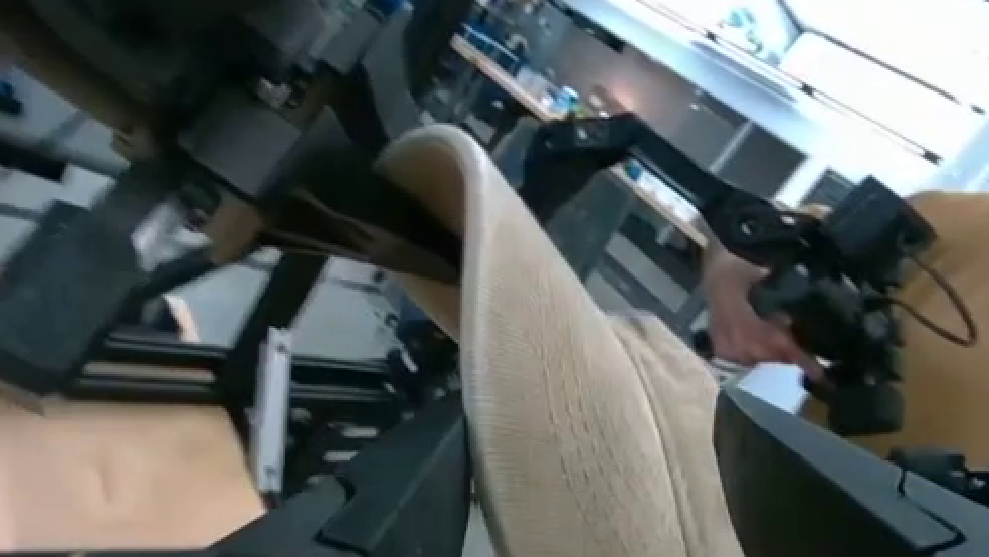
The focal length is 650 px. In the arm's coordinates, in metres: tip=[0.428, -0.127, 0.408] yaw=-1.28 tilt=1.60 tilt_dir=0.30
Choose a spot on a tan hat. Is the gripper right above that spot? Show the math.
Tan hat: at (591, 391)
Where the gripper would land: (574, 437)
Error right in the picture ≈ 0.001 m
Error up in the picture ≈ 0.009 m
Picture right, in the arm's axes = (cos(yaw), sin(yaw)) = (cos(-1.28), sin(-1.28)) = (0.287, -0.958)
Picture up, in the arm's axes = (-sin(yaw), cos(yaw)) = (0.958, 0.287)
Move = error right × picture right + error up × picture up = 0.001 × (0.287, -0.958) + 0.009 × (0.958, 0.287) = (0.009, 0.002) m
Target = tip + move = (0.428, -0.127) + (0.009, 0.002) = (0.437, -0.125) m
Length of the move = √(0.009² + 0.002²) = 0.009 m
Lined up (within 0.02 m)? 0.009 < 0.02, so yes
